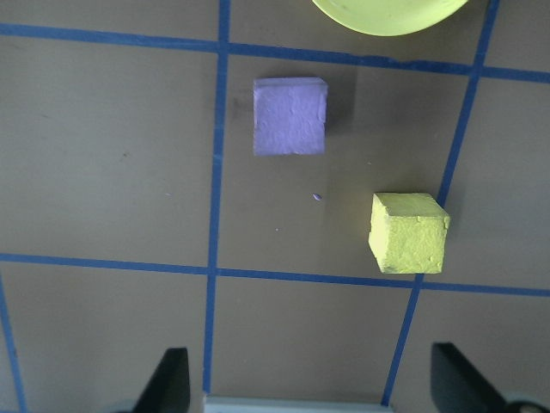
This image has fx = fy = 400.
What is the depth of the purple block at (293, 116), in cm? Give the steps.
Physical size ≈ 5.9 cm
Edges: (254, 116), (325, 116)
Size in the image = 325 - 254 = 71 px
Depth = focal length × physical size / size in the image = 400 × 5.9 / 71 = 33.2 cm
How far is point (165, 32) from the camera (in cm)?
36.0
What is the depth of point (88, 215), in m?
0.43
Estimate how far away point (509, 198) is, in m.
0.43
